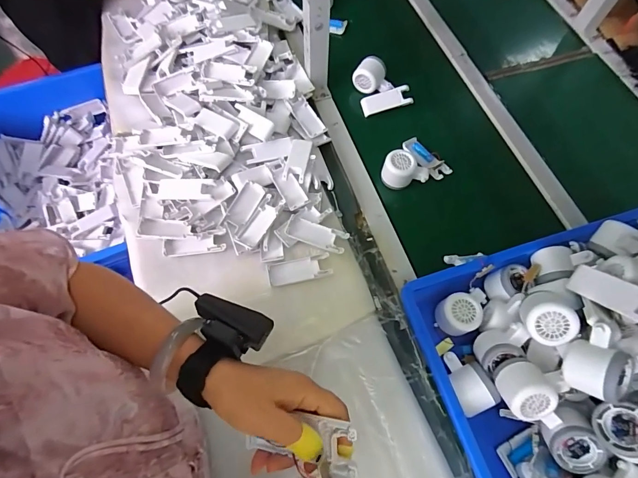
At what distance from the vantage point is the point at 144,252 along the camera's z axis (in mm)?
607

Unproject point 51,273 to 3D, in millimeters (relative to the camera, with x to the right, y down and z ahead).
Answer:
(-235, 30, 321)

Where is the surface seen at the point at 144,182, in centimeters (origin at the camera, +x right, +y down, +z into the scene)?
(-30.9, -10.1, 64.5)

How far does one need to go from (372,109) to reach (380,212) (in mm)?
237

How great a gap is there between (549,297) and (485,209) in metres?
0.34

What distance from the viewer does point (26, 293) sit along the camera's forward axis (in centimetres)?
28.8

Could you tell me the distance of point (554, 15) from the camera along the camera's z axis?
92.7cm

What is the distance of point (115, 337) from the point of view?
1.119 ft

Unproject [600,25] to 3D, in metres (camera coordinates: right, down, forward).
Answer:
(0.684, -0.519, 0.876)

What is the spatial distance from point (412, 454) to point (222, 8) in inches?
34.70

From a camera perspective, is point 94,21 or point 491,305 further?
point 94,21

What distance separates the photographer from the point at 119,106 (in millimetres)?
740

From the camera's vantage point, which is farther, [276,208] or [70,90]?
[70,90]

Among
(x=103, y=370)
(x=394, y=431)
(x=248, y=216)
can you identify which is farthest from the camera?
(x=248, y=216)

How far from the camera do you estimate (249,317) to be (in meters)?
0.34

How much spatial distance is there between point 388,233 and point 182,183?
14.70 inches

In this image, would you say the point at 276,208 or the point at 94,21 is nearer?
the point at 276,208

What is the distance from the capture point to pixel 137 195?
655 millimetres

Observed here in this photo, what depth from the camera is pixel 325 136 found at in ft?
2.31

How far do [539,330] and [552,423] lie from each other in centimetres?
12.1

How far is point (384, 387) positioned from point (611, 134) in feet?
2.41

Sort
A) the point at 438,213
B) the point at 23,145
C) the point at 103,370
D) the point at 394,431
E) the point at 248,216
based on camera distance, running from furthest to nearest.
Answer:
the point at 23,145, the point at 438,213, the point at 248,216, the point at 394,431, the point at 103,370

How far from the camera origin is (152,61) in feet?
2.44
